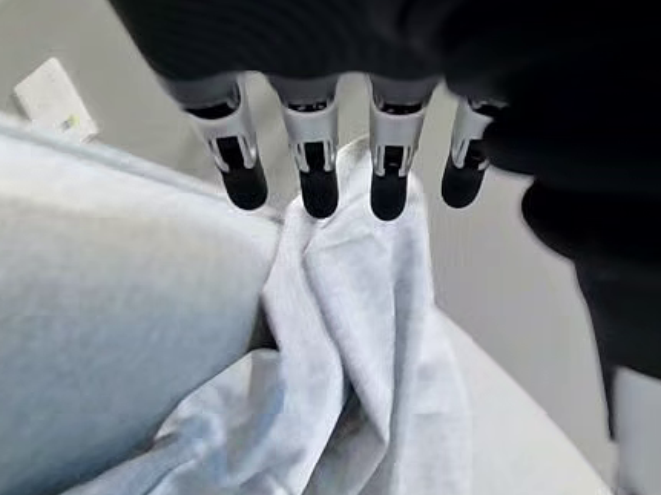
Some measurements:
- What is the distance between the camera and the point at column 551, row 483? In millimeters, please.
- 375mm
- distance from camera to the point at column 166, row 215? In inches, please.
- 8.3in
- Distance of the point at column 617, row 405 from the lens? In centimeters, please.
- 6.8cm
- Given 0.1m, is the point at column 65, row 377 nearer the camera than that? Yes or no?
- no
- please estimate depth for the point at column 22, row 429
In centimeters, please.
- 17.0cm
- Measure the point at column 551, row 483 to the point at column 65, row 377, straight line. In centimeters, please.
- 37.9cm
